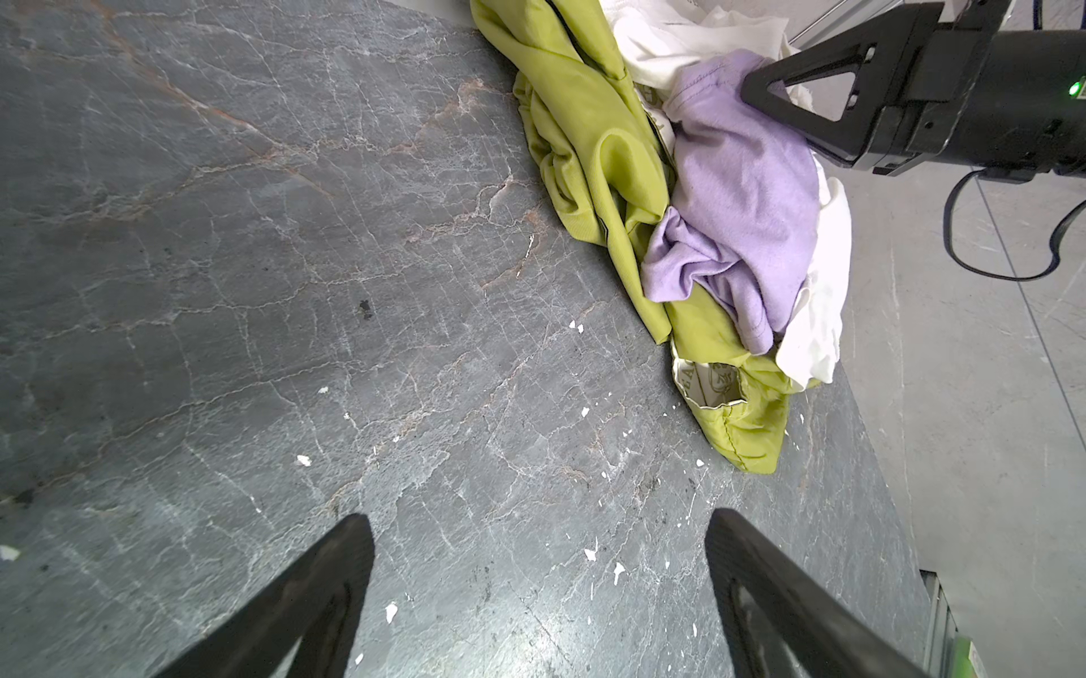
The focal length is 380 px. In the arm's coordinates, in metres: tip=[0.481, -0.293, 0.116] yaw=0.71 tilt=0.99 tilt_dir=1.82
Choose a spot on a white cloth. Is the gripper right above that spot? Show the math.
White cloth: pixel (809, 351)
Spot straight below the gripper: (414, 517)
Error right in the picture ≈ 0.303 m
Error up in the picture ≈ 0.110 m
Picture right, in the arm's axes = (cos(yaw), sin(yaw)) = (cos(0.71), sin(0.71)) = (0.758, 0.652)
Picture up, in the arm's axes = (-sin(yaw), cos(yaw)) = (-0.652, 0.758)
Move = error right · picture right + error up · picture up = 0.303 · (0.758, 0.652) + 0.110 · (-0.652, 0.758) = (0.158, 0.281) m
Goal = tip + move = (0.481, -0.293) + (0.158, 0.281) = (0.639, -0.012) m
Distance to move = √(0.158² + 0.281²) = 0.322 m
Lined up (within 0.02 m)? 0.322 ≥ 0.02, so no
